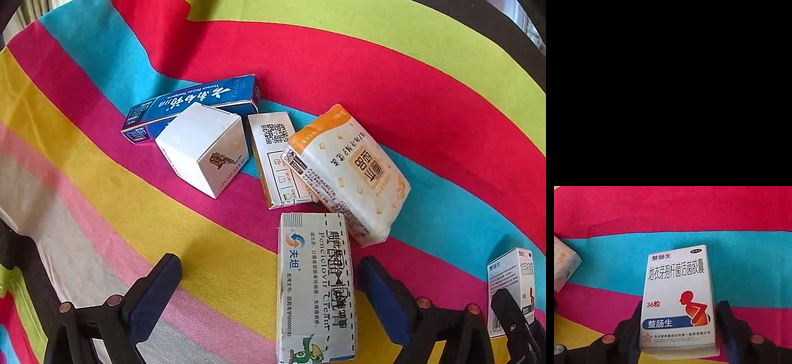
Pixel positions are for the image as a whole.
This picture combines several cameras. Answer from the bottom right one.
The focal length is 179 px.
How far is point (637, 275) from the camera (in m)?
0.169
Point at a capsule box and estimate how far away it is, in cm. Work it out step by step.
Position in the image: (678, 298)
Edge pixels: (642, 307), (713, 300)
Size in the image = sqrt((713 - 642)^2 + (307 - 300)^2) = 71 px
Real size: about 4.3 cm
Depth = focal length * real size / size in the image = 179 * 4.3 / 71 = 10.8 cm
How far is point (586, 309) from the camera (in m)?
0.181
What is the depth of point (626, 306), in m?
0.172
